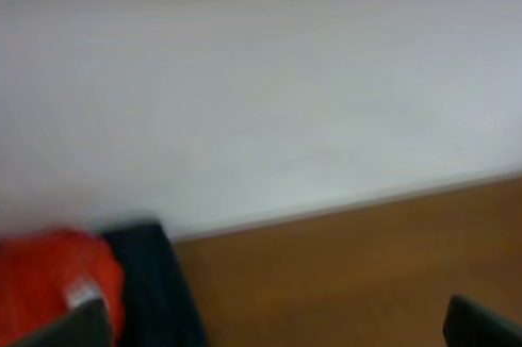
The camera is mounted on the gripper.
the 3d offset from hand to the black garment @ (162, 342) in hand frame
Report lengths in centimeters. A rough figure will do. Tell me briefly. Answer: Move the gripper 13cm left, 25cm down and 20cm forward.
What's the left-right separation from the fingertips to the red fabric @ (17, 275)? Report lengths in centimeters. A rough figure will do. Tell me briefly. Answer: About 29cm left, I think.
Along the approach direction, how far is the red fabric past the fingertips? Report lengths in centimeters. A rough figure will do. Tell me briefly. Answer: Something like 23cm.
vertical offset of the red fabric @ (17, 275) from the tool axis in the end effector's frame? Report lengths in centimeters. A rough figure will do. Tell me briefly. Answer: Move the gripper 18cm down.
